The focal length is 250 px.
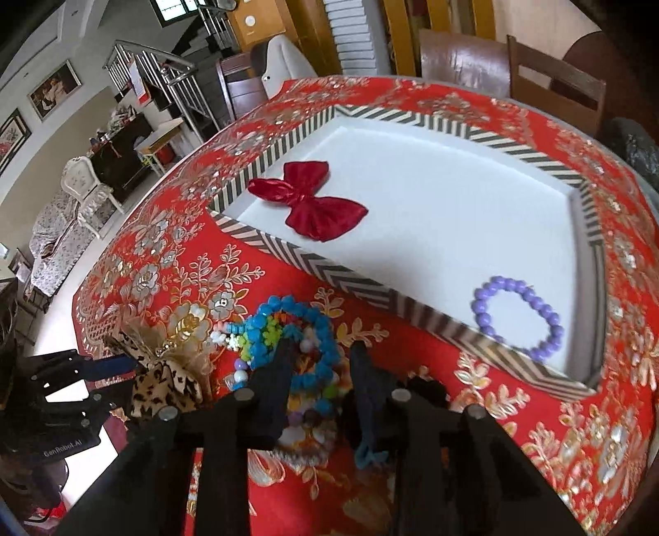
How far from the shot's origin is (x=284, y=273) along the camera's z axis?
0.198m

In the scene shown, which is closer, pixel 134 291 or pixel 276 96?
pixel 134 291

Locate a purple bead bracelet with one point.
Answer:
(519,320)

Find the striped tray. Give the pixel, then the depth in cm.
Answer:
(412,118), 23.6 cm

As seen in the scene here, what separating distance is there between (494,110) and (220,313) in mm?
519

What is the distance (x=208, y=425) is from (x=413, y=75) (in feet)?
4.020

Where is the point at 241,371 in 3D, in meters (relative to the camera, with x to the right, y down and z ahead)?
(-0.050, 0.058, 0.152)

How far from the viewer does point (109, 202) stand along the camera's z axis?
7.162 ft

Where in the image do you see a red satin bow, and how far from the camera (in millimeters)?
(307, 202), 203 millimeters

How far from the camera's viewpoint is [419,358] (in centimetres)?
14.1

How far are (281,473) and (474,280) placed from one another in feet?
0.592

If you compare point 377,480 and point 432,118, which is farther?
point 432,118

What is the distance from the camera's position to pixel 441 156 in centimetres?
22.9

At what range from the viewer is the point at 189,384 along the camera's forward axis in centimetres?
13.4

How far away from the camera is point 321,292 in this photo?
18.1cm

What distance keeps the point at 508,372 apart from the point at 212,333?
7.84 inches

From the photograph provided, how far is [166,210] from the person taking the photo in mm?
315

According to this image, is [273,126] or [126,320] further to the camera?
[273,126]

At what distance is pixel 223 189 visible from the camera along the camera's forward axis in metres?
0.219

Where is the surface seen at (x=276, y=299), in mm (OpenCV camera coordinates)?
(-28, 11, 168)
